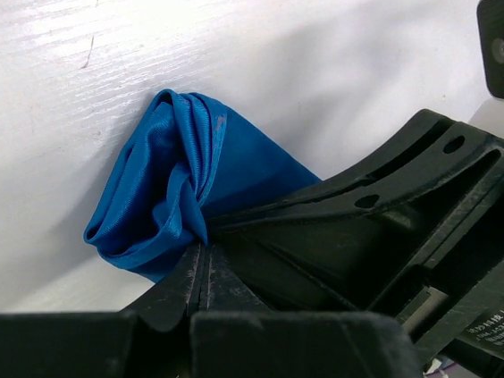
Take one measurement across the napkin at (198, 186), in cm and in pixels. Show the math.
Actual span ≈ 8.1 cm
Edge pixels: (130, 271), (250, 123)
Apparent span = √((250 - 130)² + (271 - 123)²) = 191 px
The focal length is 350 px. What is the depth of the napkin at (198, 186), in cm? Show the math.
Depth = focal length · actual span / apparent span = 350 · 8.1 / 191 = 14.8 cm
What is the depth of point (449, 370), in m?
0.51
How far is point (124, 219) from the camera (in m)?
0.14
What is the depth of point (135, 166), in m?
0.14
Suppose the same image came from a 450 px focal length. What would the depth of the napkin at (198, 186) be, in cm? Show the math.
Depth = focal length · actual span / apparent span = 450 · 8.1 / 191 = 19.1 cm
